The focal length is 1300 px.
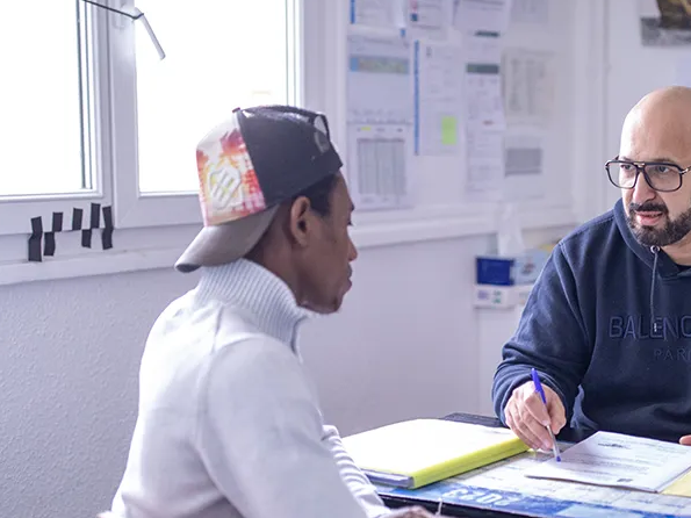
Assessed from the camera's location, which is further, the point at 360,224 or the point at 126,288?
the point at 360,224

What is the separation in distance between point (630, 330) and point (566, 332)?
117 millimetres

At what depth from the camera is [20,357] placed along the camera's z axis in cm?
226

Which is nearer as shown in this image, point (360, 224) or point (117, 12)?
point (117, 12)

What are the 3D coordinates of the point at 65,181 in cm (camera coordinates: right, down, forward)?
(-50, -14, 244)

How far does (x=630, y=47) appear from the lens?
12.7ft

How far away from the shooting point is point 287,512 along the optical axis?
1252 millimetres

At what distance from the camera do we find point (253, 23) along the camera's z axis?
2.89m

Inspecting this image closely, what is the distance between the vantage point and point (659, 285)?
2203 mm

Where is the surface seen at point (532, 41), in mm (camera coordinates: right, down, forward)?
(540, -629, 3760)

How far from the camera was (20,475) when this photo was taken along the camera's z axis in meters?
2.27

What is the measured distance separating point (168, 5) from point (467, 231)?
1.13 meters

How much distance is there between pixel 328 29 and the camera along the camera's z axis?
2996mm

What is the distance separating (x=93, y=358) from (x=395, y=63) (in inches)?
46.4

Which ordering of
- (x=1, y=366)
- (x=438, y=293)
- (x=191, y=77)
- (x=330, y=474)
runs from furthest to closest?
1. (x=438, y=293)
2. (x=191, y=77)
3. (x=1, y=366)
4. (x=330, y=474)

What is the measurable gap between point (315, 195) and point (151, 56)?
122 cm

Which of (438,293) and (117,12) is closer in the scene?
(117,12)

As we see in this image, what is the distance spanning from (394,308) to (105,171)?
39.2 inches

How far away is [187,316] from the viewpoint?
142 centimetres

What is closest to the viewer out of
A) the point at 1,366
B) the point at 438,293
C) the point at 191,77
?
the point at 1,366

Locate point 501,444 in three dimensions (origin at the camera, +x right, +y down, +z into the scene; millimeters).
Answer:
(222, 265, 1842)

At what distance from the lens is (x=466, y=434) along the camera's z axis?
75.6 inches

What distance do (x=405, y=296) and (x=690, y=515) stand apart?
5.95 ft
